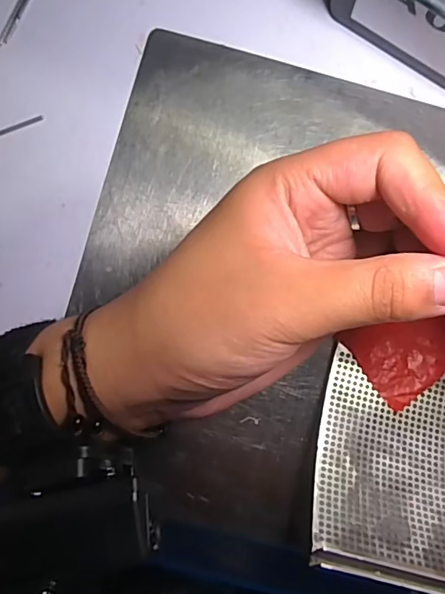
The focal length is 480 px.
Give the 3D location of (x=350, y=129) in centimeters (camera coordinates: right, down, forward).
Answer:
(7.6, -9.8, 27.7)

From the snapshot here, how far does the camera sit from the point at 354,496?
9.09 inches

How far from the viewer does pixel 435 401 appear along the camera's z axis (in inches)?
10.17

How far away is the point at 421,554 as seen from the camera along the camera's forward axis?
8.44 inches

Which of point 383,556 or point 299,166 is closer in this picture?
point 299,166

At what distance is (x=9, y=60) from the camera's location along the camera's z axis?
0.287 meters

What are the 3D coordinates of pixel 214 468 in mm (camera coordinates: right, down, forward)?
(-4, 95, 268)

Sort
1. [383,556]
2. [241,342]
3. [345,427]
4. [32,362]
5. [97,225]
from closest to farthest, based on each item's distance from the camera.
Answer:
[241,342] < [32,362] < [383,556] < [345,427] < [97,225]

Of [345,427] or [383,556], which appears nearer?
[383,556]

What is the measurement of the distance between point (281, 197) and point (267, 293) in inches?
1.48

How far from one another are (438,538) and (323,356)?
0.342 ft

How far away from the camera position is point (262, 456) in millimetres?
268

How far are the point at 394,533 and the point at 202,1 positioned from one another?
1.010ft

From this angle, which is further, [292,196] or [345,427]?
[345,427]

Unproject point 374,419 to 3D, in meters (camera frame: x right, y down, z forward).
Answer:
(0.082, 0.066, 0.254)

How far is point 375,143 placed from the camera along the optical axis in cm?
15.8

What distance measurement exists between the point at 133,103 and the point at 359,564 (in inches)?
10.47

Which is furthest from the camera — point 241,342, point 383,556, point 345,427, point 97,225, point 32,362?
point 97,225

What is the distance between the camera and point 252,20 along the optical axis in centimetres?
28.6

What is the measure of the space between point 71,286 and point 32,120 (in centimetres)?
10.0

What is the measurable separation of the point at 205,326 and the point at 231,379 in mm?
24

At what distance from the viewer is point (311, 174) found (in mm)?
166

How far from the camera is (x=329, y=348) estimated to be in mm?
269
